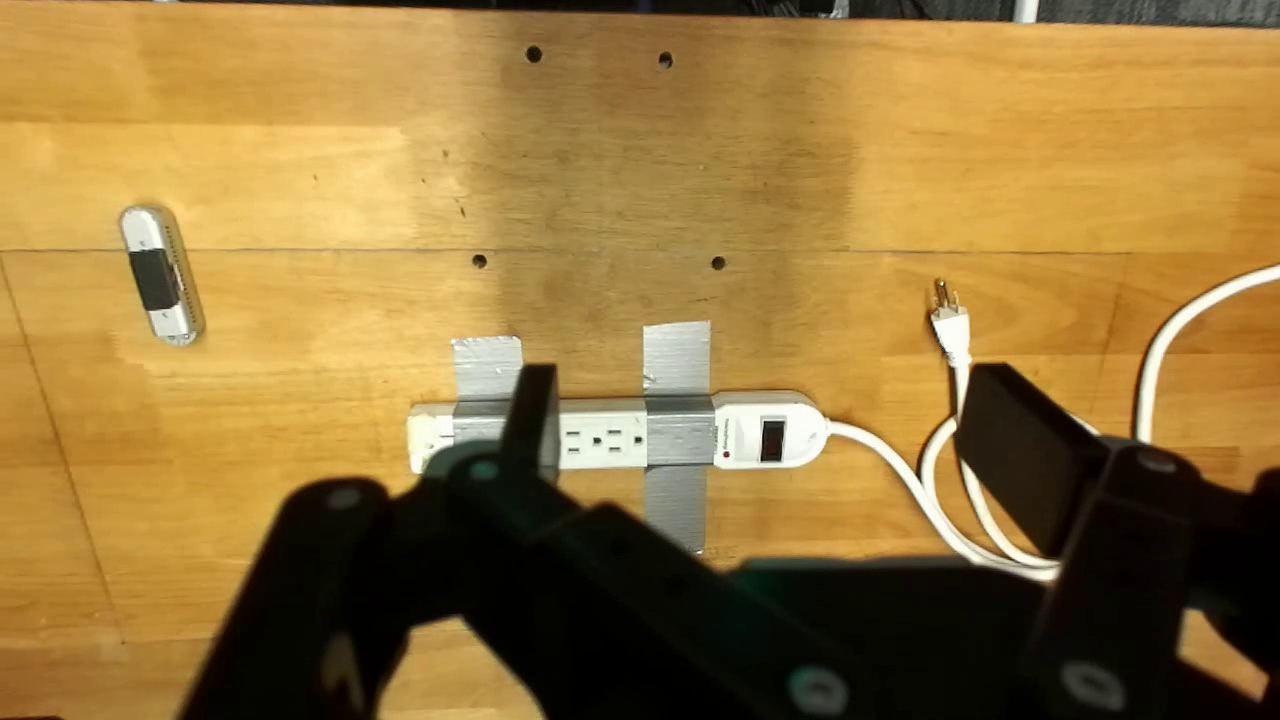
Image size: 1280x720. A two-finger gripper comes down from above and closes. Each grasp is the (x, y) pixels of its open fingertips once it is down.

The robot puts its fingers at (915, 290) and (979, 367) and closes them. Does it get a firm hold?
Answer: Yes

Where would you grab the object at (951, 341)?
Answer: [[914, 337], [971, 327]]

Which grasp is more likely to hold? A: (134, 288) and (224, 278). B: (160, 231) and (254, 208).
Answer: A

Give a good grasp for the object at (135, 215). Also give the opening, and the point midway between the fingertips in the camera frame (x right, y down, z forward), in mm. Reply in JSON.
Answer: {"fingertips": [[126, 274], [226, 267]], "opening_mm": 64, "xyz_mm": [-304, -60, 479]}

